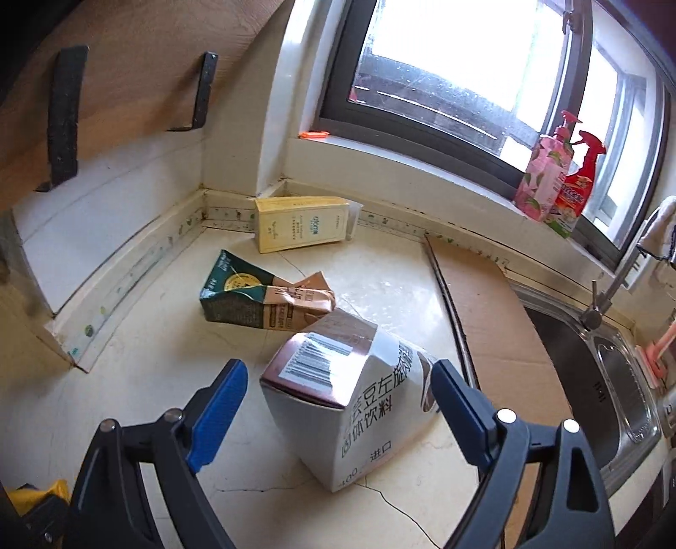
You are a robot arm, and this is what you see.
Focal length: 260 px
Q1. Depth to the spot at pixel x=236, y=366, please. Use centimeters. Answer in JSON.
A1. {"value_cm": 9.9}

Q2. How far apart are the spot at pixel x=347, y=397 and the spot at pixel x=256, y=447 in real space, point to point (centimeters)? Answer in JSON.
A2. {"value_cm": 9.8}

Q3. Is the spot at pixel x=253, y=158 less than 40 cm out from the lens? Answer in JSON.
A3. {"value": true}

